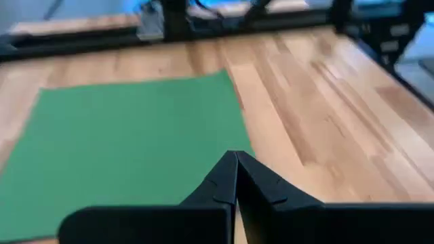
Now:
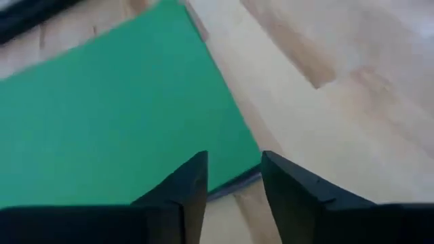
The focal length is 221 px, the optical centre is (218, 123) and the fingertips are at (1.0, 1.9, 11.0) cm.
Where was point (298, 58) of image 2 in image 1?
[296, 142]
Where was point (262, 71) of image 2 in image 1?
[274, 144]
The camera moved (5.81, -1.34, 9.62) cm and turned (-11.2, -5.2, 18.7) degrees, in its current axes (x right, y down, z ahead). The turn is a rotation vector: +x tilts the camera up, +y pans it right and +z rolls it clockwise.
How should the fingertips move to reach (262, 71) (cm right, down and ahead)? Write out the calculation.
In image 1: (274, 144)
Lens distortion: small
Without the rotation = (274, 144) rotated by (11.2, 5.2, -18.7) degrees = (293, 78)
Disparity in x = 293 - 262 = 31 px
Pixels from centre = 293 - 218 = 75 px
Depth = (focal length · move right - pixels from centre · move ahead) / disparity = (221 · 5.81 - 75 · 9.62) / 31 = (1284.01 - 721.5) / 31 = 562.51 / 31 = 18.1 cm
Right of the camera = (x - centre x) · depth / focal length = (262 - 218) · 18.1 / 221 = 3.6 cm
Down from the camera = (y - centre y) · depth / focal length = (71 - 123) · 18.1 / 221 = -4.3 cm
Offset = (right, down, depth) - fingertips = (3.6, -4.3, 18.1) - (1.0, 1.9, 11.0) = (2.6, -6.2, 7.1) cm
Between the fingers? no
